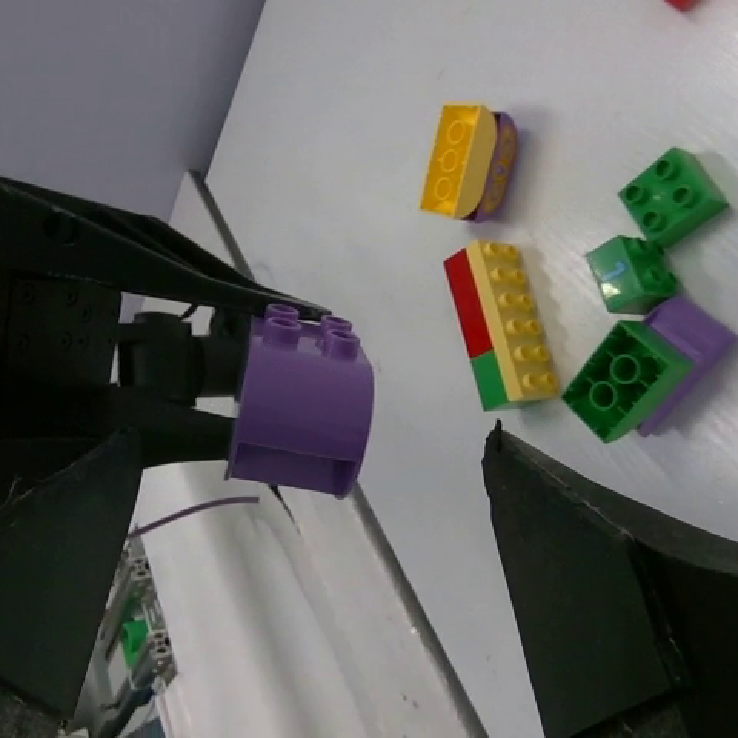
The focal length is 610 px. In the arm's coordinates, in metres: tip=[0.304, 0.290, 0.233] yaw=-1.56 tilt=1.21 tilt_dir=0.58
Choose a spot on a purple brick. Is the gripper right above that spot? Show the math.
Purple brick: pixel (295, 402)
Where the gripper would land: (716, 415)
Error right in the picture ≈ 0.001 m
Error up in the picture ≈ 0.010 m
Picture right, in the arm's axes = (cos(yaw), sin(yaw)) = (cos(-1.56), sin(-1.56)) = (0.011, -1.000)
Picture up, in the arm's axes = (-sin(yaw), cos(yaw)) = (1.000, 0.011)
Move = error right × picture right + error up × picture up = 0.001 × (0.011, -1.000) + 0.010 × (1.000, 0.011) = (0.010, -0.001) m
New position = tip + move = (0.304, 0.290) + (0.010, -0.001) = (0.314, 0.289) m
Distance to move = √(0.010² + (-0.001)²) = 0.010 m
Lined up (within 0.02 m)? 0.010 < 0.02, so yes
